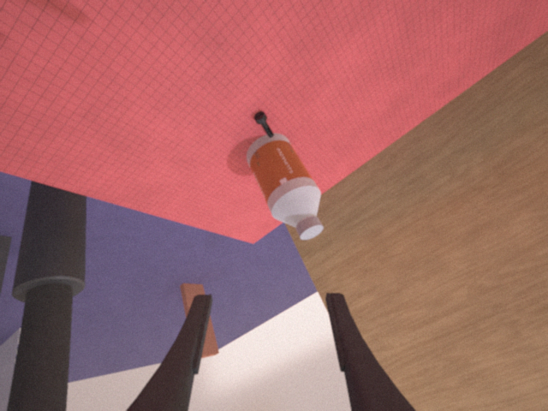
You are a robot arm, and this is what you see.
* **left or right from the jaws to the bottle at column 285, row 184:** right
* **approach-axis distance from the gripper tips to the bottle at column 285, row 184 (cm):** 19.5
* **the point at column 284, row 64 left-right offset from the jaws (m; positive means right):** 0.019
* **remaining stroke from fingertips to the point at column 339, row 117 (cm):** 31.4
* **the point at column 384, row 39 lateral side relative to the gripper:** right
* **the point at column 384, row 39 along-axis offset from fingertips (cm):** 29.1
